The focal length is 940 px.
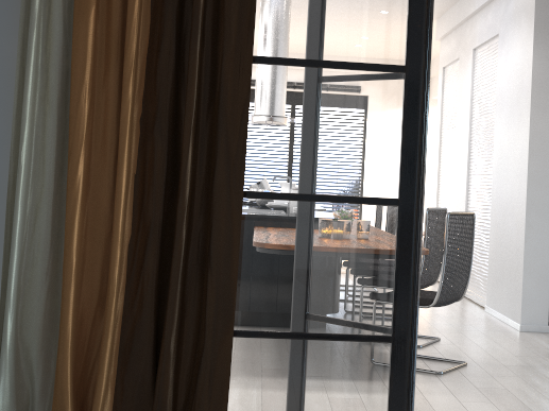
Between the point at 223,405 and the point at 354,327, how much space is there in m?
0.68

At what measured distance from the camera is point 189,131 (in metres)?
3.20

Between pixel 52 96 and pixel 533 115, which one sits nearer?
pixel 52 96

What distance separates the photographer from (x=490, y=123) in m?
9.29

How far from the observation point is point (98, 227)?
3277 millimetres

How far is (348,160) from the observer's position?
3.59 metres

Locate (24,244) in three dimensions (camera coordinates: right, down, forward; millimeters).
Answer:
(-841, 130, 3284)

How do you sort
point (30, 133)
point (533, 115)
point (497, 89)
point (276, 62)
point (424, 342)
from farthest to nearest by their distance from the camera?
1. point (497, 89)
2. point (533, 115)
3. point (424, 342)
4. point (276, 62)
5. point (30, 133)

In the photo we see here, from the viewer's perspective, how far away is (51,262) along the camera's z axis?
330 cm

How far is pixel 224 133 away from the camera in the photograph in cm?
319

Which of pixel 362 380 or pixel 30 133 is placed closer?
pixel 30 133

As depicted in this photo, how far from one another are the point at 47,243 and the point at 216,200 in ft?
1.96

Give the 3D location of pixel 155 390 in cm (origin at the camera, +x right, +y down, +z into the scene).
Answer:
(-39, 61, 322)

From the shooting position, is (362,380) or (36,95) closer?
(36,95)

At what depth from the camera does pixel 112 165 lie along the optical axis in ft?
10.7

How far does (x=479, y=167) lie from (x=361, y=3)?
6.35 meters

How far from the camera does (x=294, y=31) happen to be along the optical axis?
11.7ft

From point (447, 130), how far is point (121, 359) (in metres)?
8.69

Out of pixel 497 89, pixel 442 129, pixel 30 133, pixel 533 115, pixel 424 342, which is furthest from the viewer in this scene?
pixel 442 129

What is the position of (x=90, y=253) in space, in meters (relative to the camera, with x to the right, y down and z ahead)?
(-0.62, 0.16, 3.28)

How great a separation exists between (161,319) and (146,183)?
0.47 m

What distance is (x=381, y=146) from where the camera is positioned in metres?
3.59

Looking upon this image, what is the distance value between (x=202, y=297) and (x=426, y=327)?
4.90 m
